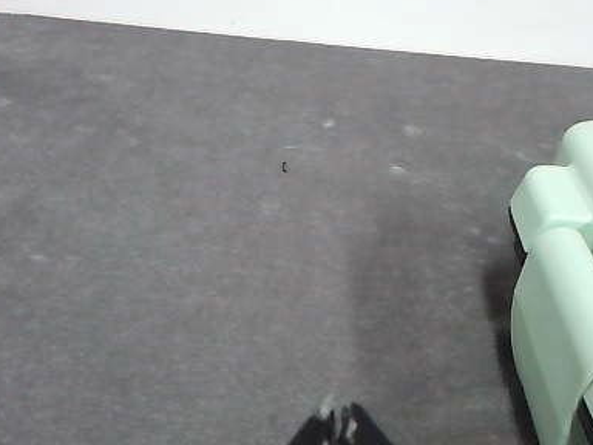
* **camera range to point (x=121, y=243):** 37.4 cm
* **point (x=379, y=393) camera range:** 28.8 cm
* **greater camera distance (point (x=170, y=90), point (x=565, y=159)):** Point (x=170, y=90)
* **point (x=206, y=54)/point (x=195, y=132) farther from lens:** Point (x=206, y=54)
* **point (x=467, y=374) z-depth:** 30.1 cm
